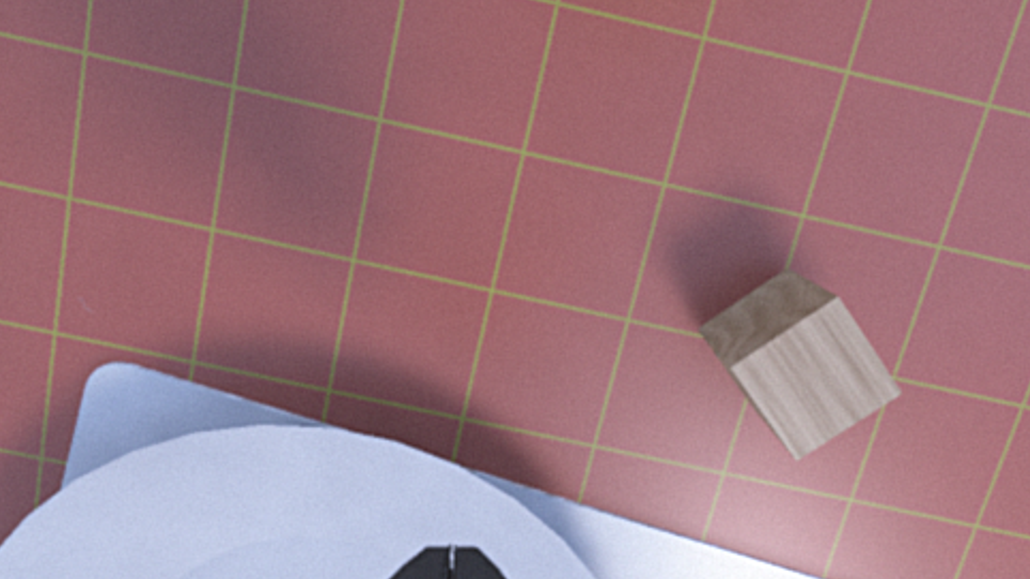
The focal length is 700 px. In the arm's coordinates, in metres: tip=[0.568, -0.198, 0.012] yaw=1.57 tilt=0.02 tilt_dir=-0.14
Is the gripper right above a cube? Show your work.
Cube: pixel (800, 362)
Going straight down, the gripper lands at: (468, 426)
Offset right in the picture ~ 0.101 m
Offset up in the picture ~ 0.041 m
Picture right, in the arm's axes = (cos(yaw), sin(yaw)) = (cos(1.57), sin(1.57)) = (0.001, 1.000)
Picture up, in the arm's axes = (-sin(yaw), cos(yaw)) = (-1.000, 0.001)
Move = offset right * picture right + offset up * picture up = 0.101 * (0.001, 1.000) + 0.041 * (-1.000, 0.001) = (-0.041, 0.101) m
Target = tip + move = (0.568, -0.198) + (-0.041, 0.101) = (0.527, -0.097) m
Distance to move = sqrt((-0.041)**2 + 0.101**2) = 0.109 m
Lined up (within 0.02 m)? 0.109 >= 0.02, so no
